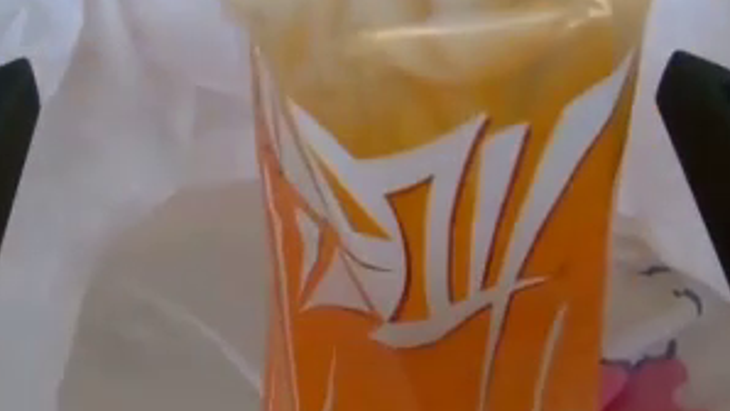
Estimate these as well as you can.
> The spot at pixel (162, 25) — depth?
~0.175 meters
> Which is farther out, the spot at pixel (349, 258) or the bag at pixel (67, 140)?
The bag at pixel (67, 140)
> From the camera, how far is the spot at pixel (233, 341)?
~0.217 meters
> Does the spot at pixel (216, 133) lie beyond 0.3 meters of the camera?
No
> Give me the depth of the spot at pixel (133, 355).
~0.202 meters
